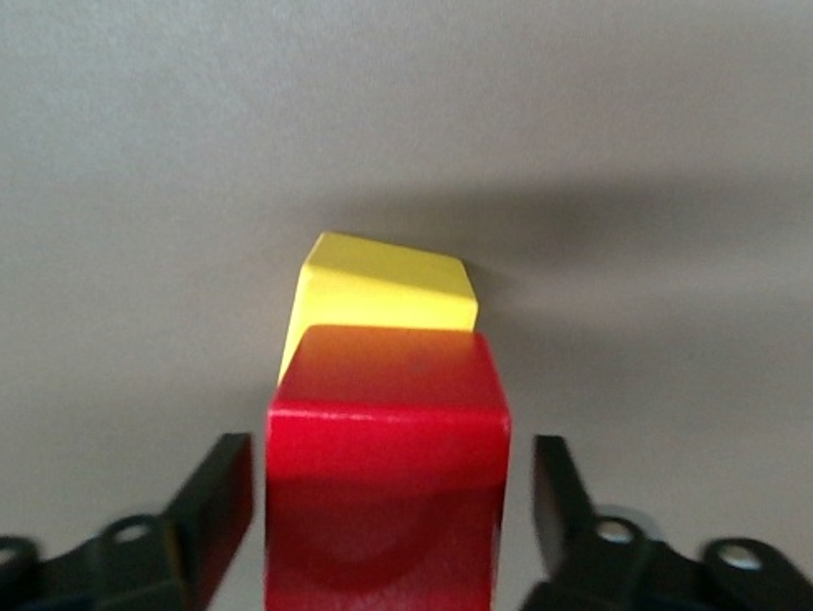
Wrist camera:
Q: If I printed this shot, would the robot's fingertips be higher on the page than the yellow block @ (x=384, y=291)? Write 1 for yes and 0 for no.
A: 0.
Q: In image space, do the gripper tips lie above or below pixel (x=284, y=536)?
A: In the image, the gripper tips are above pixel (x=284, y=536).
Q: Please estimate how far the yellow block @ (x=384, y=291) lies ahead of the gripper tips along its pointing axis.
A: That'd be 0.009 metres.
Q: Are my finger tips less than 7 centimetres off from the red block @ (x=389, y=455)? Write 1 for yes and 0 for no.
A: 1
